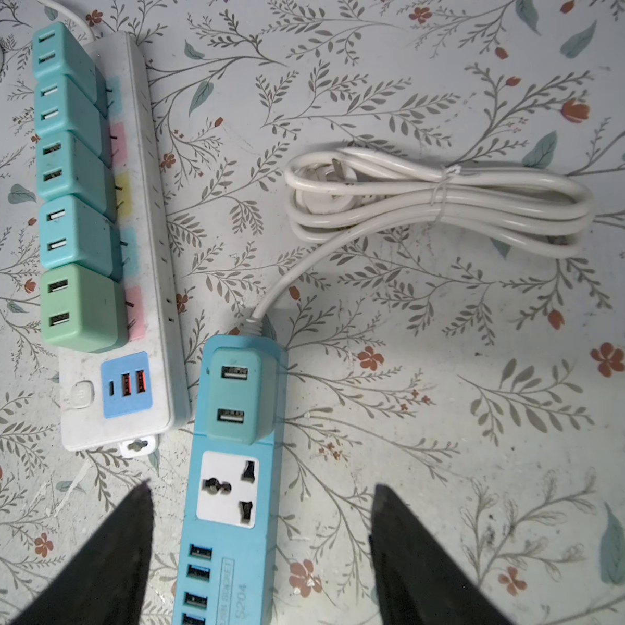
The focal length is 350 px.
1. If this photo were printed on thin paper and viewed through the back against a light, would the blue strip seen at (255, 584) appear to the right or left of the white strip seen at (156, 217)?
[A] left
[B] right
[A] left
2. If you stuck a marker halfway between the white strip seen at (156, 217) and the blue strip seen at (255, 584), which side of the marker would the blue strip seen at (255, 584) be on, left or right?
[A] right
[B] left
[A] right
